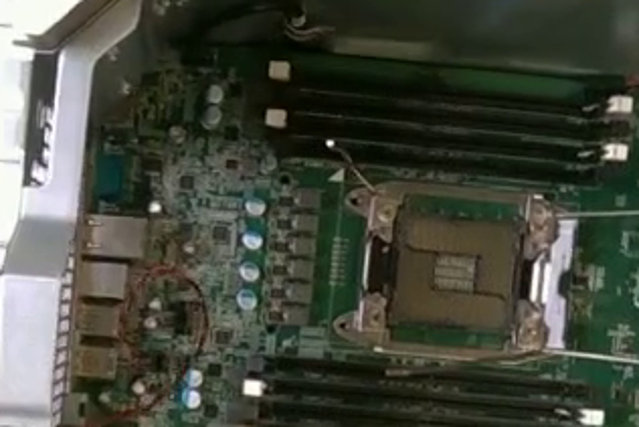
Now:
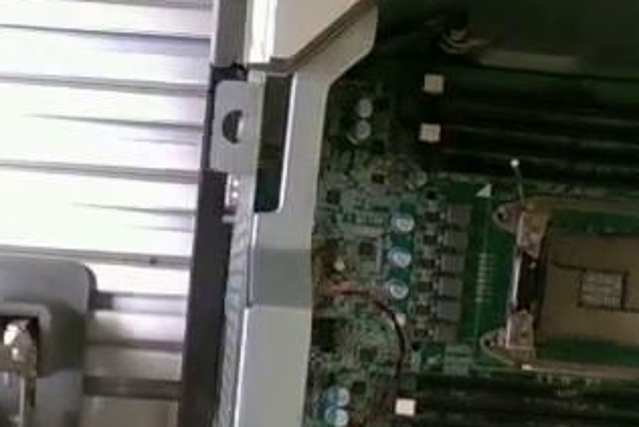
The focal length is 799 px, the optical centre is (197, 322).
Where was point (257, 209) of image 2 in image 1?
[27, 183]
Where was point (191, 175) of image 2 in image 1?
hidden
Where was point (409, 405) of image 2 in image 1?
[256, 386]
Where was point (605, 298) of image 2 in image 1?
[458, 281]
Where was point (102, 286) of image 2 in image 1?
out of view
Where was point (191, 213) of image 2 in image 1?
hidden
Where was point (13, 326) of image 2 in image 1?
out of view
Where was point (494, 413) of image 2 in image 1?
[348, 395]
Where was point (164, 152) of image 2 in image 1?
hidden
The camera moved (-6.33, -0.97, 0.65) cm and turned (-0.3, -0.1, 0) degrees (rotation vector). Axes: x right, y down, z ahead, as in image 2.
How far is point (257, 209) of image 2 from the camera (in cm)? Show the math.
Match in image 1: (27, 183)
Lens distortion: small
With the camera's turn undone = (27, 183) rotated by (0.3, 0.1, 0) degrees = (28, 179)
Disparity in x = 28 - 257 = -229 px
Pixels from centre = 28 - 197 = -169 px
Depth = (focal length * move right - pixels from centre * move ahead) / disparity = (799 * (-6.33) - (-169) * 0.65) / (-229) = (-5057.67 - (-109.85)) / (-229) = -4947.82 / (-229) = 21.6 cm
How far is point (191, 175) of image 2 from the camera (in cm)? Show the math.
Match in image 1: hidden, so can't triangulate
Estimated depth: about 36.2 cm
